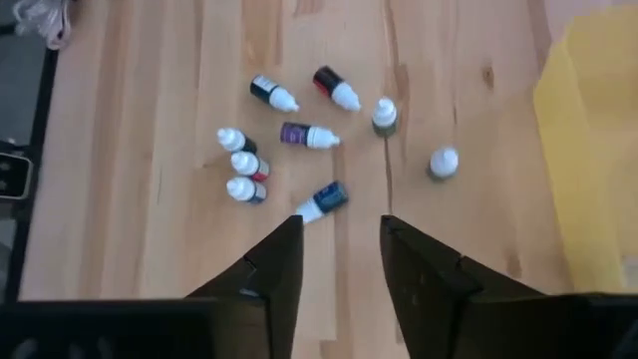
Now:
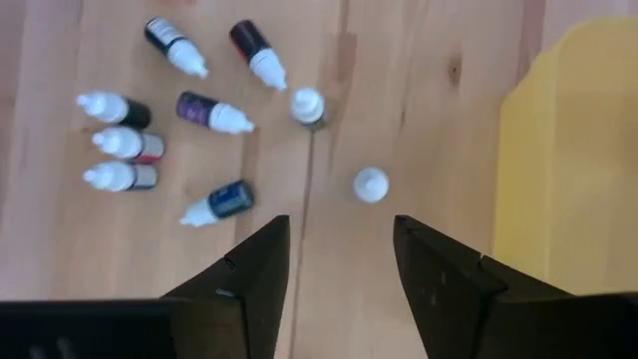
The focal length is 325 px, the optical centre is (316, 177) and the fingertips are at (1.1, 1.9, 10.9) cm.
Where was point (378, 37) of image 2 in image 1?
[423, 62]
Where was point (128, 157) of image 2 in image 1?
[250, 173]
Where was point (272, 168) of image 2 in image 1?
[358, 170]
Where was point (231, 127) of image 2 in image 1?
[324, 142]
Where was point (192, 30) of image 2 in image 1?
[282, 81]
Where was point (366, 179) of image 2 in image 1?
[442, 154]
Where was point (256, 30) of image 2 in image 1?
[333, 71]
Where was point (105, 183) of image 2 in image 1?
[239, 191]
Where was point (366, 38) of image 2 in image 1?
[414, 64]
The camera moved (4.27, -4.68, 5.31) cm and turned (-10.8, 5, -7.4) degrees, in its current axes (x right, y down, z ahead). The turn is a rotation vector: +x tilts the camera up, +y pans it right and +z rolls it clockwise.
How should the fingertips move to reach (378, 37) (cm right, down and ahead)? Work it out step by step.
Match in image 1: (423, 62)
Lens distortion: small
Corrected for the turn = (423, 62) rotated by (10.8, -5, 7.4) degrees = (419, 6)
Disparity in x = 419 - 378 = 41 px
Pixels from centre = 419 - 316 = 103 px
Depth = (focal length * move right - pixels from centre * move ahead) / disparity = (325 * 4.27 - 103 * 5.31) / 41 = (1387.75 - 546.93) / 41 = 840.82 / 41 = 20.5 cm
Right of the camera = (x - centre x) * depth / focal length = (378 - 316) * 20.5 / 325 = 3.9 cm
Down from the camera = (y - centre y) * depth / focal length = (37 - 177) * 20.5 / 325 = -8.8 cm
From the fingertips = (right, down, depth) - fingertips = (3.9, -8.8, 20.5) - (1.1, 1.9, 10.9) = (2.8, -10.7, 9.6) cm
Between the fingers? no
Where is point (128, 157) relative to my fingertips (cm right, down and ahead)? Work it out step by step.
Match in image 1: (250, 173)
Lens distortion: small
Corrected for the turn = (250, 173) rotated by (10.8, -5, 7.4) degrees = (223, 99)
Disparity in x = 223 - 128 = 95 px
Pixels from centre = 223 - 316 = -93 px
Depth = (focal length * move right - pixels from centre * move ahead) / disparity = (325 * 4.27 - (-93) * 5.31) / 95 = (1387.75 - (-493.83)) / 95 = 1881.58 / 95 = 19.8 cm
Right of the camera = (x - centre x) * depth / focal length = (128 - 316) * 19.8 / 325 = -11.5 cm
Down from the camera = (y - centre y) * depth / focal length = (157 - 177) * 19.8 / 325 = -1.2 cm
From the fingertips = (right, down, depth) - fingertips = (-11.5, -1.2, 19.8) - (1.1, 1.9, 10.9) = (-12.6, -3.1, 8.9) cm
Between the fingers? no
